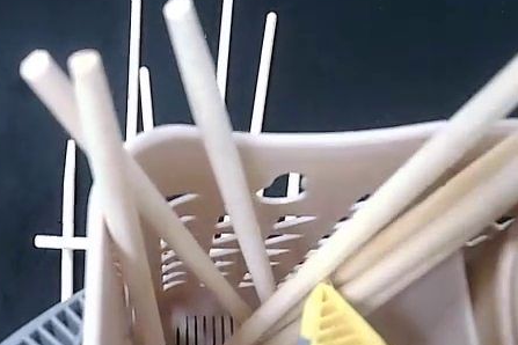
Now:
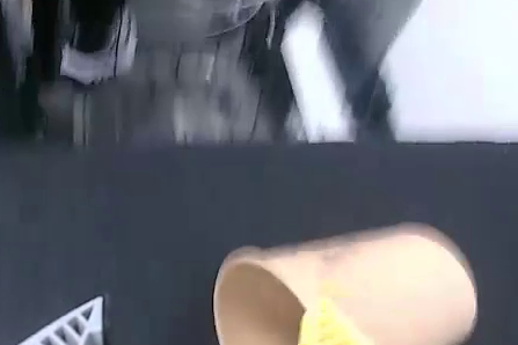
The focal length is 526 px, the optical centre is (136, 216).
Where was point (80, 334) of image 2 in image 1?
on the gripper
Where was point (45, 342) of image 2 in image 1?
on the gripper
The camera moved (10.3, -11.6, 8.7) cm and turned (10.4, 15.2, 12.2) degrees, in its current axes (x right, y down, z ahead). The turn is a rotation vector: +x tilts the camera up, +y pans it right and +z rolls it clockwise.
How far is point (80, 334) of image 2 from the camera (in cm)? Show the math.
In image 1: it moves with the camera, so can't triangulate
Estimated depth ≈ 11.9 cm
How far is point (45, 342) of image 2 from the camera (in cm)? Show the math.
In image 1: it moves with the camera, so can't triangulate
Estimated depth ≈ 11.2 cm
